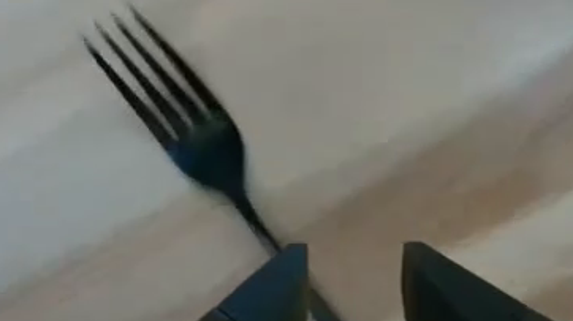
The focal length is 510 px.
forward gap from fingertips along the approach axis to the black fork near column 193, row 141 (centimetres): 6.5
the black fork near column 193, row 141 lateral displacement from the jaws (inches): left 2.0
